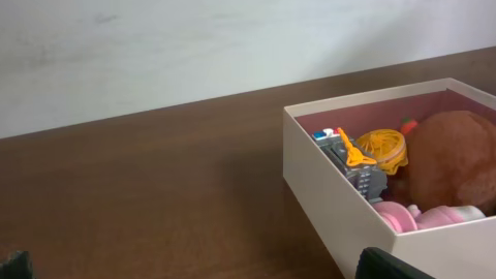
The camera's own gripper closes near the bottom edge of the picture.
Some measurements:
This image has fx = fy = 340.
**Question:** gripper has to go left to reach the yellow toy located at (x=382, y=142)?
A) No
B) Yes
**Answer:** A

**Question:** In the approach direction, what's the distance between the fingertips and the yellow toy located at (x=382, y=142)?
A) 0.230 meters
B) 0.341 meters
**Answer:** A

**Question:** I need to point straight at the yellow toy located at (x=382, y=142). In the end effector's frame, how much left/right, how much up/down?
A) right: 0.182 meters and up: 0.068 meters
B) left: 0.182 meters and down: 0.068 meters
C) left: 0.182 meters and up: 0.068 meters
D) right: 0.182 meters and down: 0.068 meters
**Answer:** D

